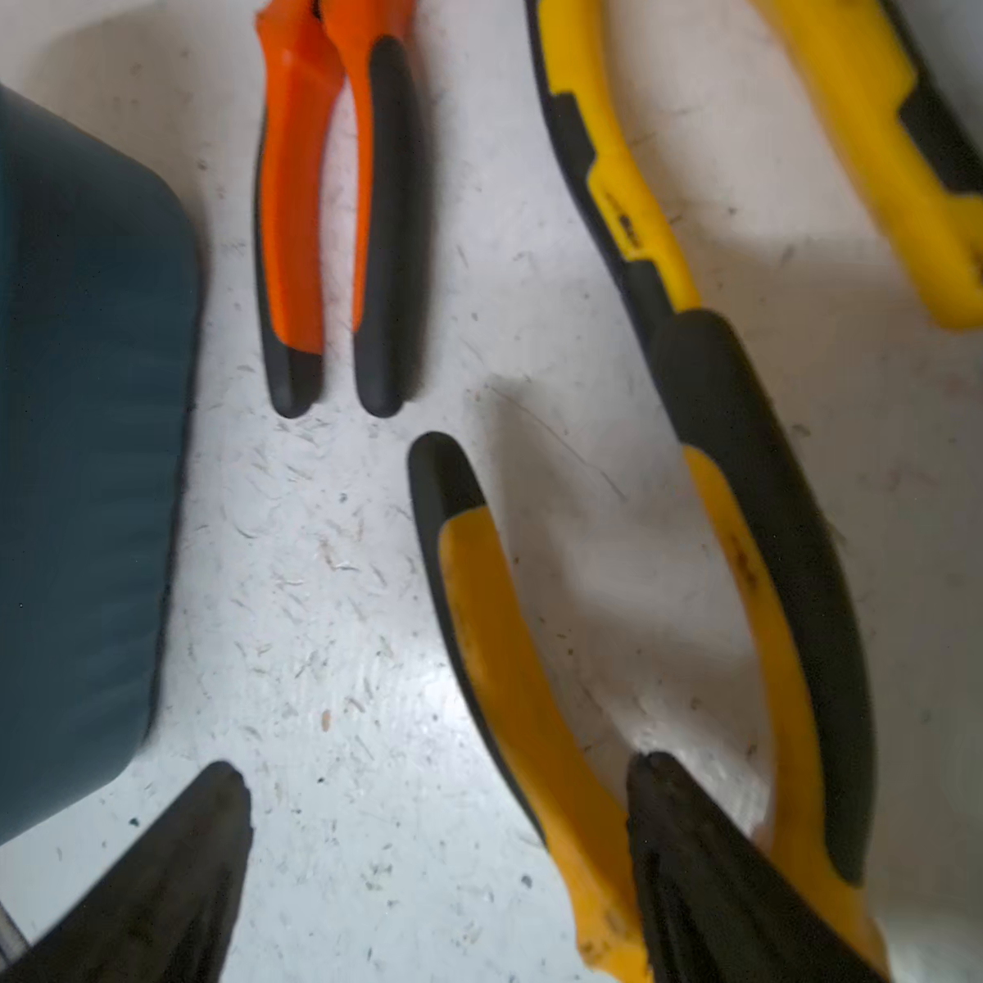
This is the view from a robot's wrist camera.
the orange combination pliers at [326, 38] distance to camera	145 mm
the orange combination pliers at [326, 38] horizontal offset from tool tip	left by 33 mm
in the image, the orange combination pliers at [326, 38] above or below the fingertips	above
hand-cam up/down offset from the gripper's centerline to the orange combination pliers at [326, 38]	up by 121 mm
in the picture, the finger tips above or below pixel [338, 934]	above
